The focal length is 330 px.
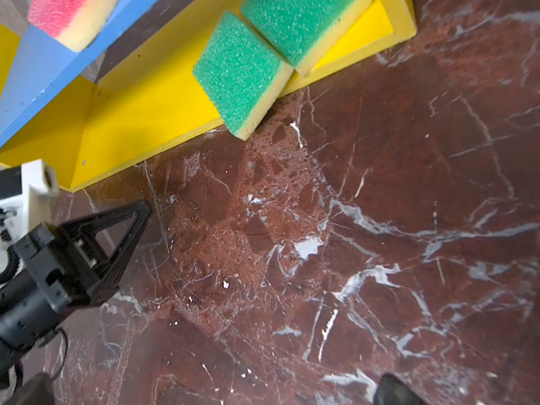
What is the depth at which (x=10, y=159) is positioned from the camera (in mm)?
426

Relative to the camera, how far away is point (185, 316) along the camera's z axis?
0.29 m

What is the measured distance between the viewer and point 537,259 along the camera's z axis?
0.608ft

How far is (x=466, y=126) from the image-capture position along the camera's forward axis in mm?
220

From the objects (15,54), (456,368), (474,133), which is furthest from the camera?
(15,54)

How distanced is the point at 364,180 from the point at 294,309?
0.10 metres

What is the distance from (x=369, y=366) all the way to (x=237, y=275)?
4.48 inches

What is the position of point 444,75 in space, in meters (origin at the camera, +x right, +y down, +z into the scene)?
(0.108, -0.076, 0.236)

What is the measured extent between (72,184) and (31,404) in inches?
19.93

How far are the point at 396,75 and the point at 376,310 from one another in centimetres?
15.1

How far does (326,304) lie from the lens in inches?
9.12

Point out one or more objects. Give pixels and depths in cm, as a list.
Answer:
- back green sponge [305,3]: 28.3 cm

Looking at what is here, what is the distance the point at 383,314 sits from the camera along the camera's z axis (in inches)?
8.35

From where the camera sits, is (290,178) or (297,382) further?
(290,178)

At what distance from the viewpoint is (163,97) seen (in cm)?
41.0

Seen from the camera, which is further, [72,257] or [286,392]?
[72,257]

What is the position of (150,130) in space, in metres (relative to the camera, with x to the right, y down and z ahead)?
(-0.154, -0.086, 0.404)

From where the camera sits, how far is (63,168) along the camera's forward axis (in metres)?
0.49
